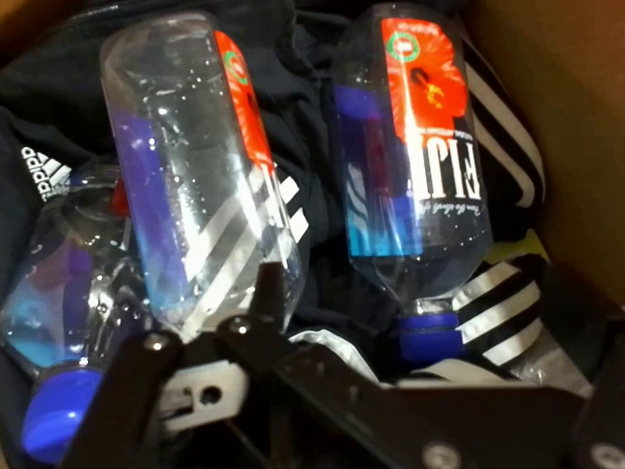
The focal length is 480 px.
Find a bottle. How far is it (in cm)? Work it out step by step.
Location: (415, 189)
Edges: (344, 191), (480, 173)
Size in the image = sqrt((480 - 344)^2 + (191 - 173)^2) = 137 px
Actual size: about 6.9 cm
Distance = focal length * actual size / size in the image = 480 * 6.9 / 137 = 24.2 cm
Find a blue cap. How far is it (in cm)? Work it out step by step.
Location: (429, 334)
Edges: (399, 342), (460, 336)
Size in the image = sqrt((460 - 399)^2 + (342 - 336)^2) = 61 px
Actual size: about 3.0 cm
Distance = focal length * actual size / size in the image = 480 * 3.0 / 61 = 23.6 cm
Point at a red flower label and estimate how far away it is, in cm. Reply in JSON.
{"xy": [429, 96], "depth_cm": 23.1}
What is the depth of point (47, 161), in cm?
29.8
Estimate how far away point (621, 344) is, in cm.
10.8
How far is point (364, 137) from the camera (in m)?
0.242
